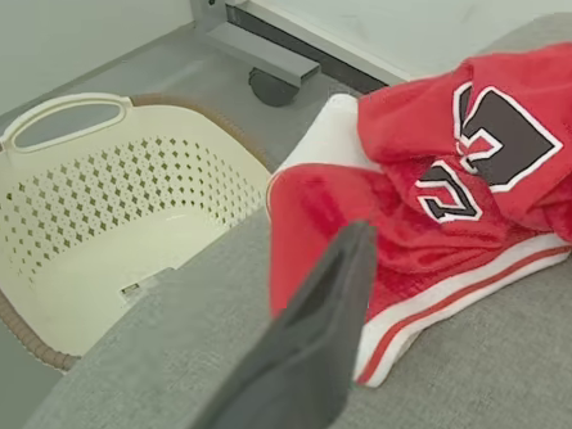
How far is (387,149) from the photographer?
0.289 metres

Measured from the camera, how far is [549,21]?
476mm

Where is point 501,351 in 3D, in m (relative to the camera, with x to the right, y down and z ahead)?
(0.085, 0.056, 0.240)

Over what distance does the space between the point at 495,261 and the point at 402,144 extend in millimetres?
69

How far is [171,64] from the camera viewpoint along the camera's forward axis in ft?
3.316

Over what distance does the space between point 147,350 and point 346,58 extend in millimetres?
679

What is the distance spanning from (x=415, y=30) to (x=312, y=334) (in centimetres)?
75.5

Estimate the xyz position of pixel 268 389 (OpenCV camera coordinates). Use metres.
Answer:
(-0.002, 0.021, 0.077)

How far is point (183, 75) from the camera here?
102.5 cm

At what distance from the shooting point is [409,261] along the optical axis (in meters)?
0.253

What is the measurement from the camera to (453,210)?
0.258 metres

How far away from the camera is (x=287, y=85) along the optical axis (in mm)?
930

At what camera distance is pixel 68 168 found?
0.714 meters

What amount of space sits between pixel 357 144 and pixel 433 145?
4.8 centimetres

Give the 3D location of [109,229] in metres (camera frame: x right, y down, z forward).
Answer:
(-0.176, 0.016, 0.746)

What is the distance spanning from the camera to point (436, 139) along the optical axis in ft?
0.897
